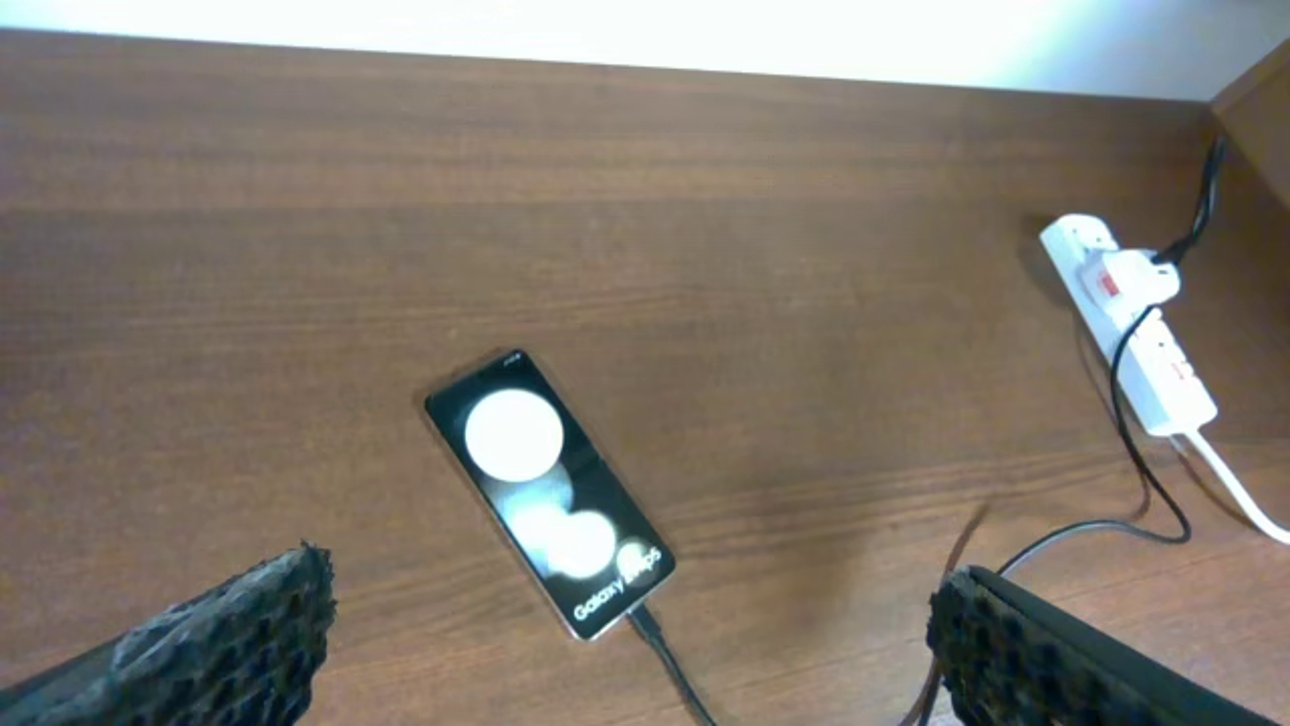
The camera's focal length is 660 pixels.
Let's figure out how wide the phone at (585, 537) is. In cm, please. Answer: Approximately 6.8 cm
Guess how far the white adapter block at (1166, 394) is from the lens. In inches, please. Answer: Approximately 20.7 in
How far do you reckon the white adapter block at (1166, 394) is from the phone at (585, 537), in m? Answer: Approximately 0.486 m
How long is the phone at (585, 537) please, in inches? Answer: Approximately 6.5 in
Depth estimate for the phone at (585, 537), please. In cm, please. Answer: Approximately 37.0 cm
